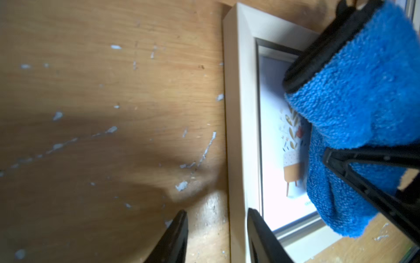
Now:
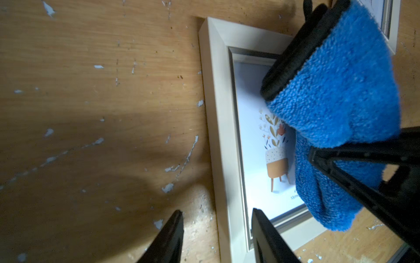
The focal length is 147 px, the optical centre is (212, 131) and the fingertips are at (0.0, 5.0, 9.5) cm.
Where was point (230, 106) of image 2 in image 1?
[254, 101]
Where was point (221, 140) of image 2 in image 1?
[242, 138]
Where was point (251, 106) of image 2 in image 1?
[272, 105]
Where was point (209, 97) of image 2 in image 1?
[230, 91]
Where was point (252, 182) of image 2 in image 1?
[270, 185]
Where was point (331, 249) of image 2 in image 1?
[338, 259]
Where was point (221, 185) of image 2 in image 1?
[239, 185]
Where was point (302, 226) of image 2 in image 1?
[316, 234]
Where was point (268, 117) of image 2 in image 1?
[288, 118]
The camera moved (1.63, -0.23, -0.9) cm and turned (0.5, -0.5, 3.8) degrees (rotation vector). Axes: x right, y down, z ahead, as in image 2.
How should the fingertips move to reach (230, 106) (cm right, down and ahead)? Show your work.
Same point in image 1: (254, 101)
Lens distortion: small
Without the rotation = (254, 101) rotated by (-0.5, 0.5, -3.8) degrees = (253, 100)
Parallax in x = 253 - 230 = 23 px
Pixels from centre = 253 - 212 = 41 px
Depth = (focal length * move right - pixels from centre * move ahead) / parallax = (147 * 1.63 - 41 * (-0.9)) / 23 = (239.61 - (-36.9)) / 23 = 276.51 / 23 = 12.0 cm
Right of the camera = (x - centre x) * depth / focal length = (230 - 212) * 12.0 / 147 = 1.5 cm
Down from the camera = (y - centre y) * depth / focal length = (106 - 131) * 12.0 / 147 = -2.0 cm
From the fingertips = (right, down, depth) - fingertips = (1.5, -2.0, 12.0) - (0.0, 5.0, 9.5) = (1.5, -7.0, 2.5) cm
Is that point where the fingertips would close? no
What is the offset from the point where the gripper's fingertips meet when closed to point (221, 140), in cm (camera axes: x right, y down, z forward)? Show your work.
Same point in image 1: (242, 138)
Lens distortion: small
Without the rotation = (242, 138) rotated by (-0.5, 0.5, -3.8) degrees = (244, 137)
Parallax in x = 244 - 221 = 23 px
Pixels from centre = 244 - 212 = 32 px
Depth = (focal length * move right - pixels from centre * move ahead) / parallax = (147 * 1.63 - 32 * (-0.9)) / 23 = (239.61 - (-28.8)) / 23 = 268.41 / 23 = 11.7 cm
Right of the camera = (x - centre x) * depth / focal length = (221 - 212) * 11.7 / 147 = 0.7 cm
Down from the camera = (y - centre y) * depth / focal length = (140 - 131) * 11.7 / 147 = 0.7 cm
From the fingertips = (right, down, depth) - fingertips = (0.7, 0.7, 11.7) - (0.0, 5.0, 9.5) = (0.7, -4.3, 2.2) cm
Is that point where the fingertips would close? no
